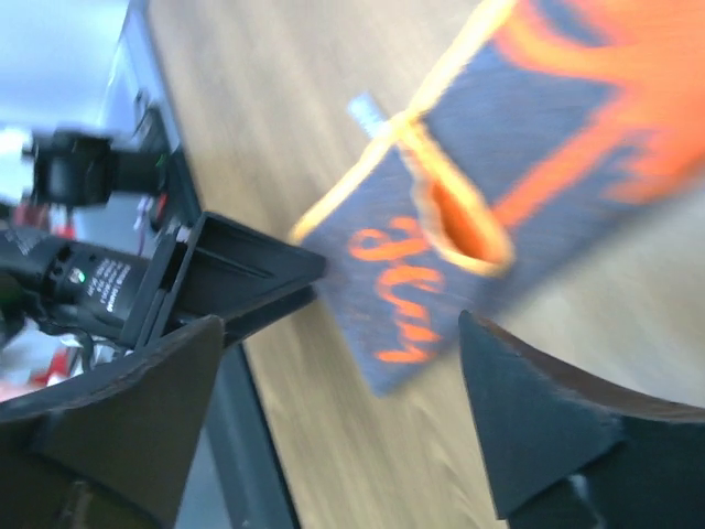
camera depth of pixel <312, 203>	14 inches.
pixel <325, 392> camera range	14 inches.
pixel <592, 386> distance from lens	3 inches.
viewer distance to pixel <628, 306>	7 inches.
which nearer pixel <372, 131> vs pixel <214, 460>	Pixel <372, 131>.
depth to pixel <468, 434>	10 inches.
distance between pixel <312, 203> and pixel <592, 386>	11 inches.
